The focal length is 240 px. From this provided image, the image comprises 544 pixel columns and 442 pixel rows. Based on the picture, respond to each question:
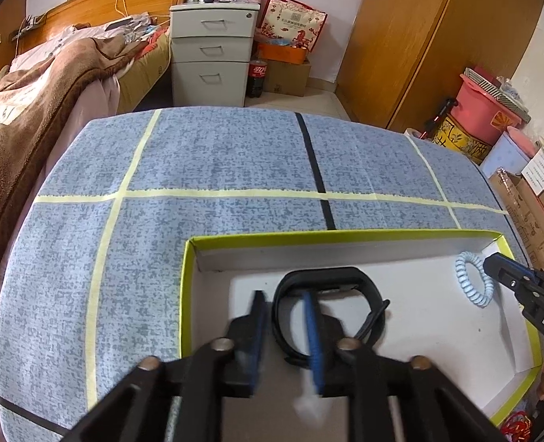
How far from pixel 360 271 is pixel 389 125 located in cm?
102.2

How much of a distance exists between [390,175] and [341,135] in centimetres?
6.7

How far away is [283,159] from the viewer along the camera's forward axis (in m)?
0.20

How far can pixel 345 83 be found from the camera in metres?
1.31

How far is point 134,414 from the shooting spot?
38mm

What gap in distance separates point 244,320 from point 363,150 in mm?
210

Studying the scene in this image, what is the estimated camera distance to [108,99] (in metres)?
0.51

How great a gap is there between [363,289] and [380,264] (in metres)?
0.03

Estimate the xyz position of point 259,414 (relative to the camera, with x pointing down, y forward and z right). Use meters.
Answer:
(0.095, 0.092, -0.007)

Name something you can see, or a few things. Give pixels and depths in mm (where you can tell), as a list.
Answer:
- black wristband (329, 295): 136 mm
- shallow box (520, 392)
- bed (31, 94)
- wooden wardrobe (445, 34)
- table (216, 153): 197 mm

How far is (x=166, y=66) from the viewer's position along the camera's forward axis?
878mm

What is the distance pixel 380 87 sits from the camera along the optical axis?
93.0 centimetres

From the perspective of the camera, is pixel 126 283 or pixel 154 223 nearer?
pixel 126 283

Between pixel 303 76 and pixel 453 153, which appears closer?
pixel 453 153

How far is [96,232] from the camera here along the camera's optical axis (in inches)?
5.36

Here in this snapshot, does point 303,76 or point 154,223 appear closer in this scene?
point 154,223

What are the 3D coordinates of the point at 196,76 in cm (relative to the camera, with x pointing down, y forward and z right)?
(-71.6, 100.2, -37.8)

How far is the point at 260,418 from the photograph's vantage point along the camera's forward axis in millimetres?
91
